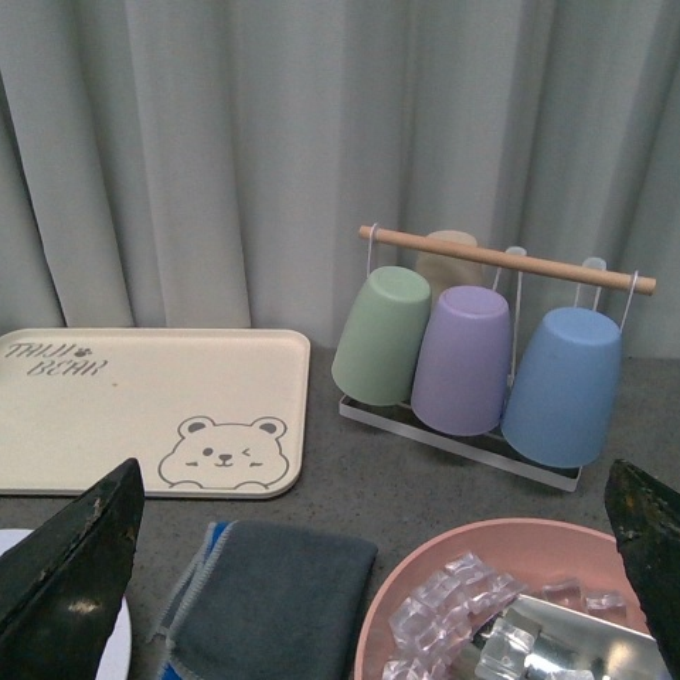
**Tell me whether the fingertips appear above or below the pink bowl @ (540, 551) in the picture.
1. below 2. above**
2

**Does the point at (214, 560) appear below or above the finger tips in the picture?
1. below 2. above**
1

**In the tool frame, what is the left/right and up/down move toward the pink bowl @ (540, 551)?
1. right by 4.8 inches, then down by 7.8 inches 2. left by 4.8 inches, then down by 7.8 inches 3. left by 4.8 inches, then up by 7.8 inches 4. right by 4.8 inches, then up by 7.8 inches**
1

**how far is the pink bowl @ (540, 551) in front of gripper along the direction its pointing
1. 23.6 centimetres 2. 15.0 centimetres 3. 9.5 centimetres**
2

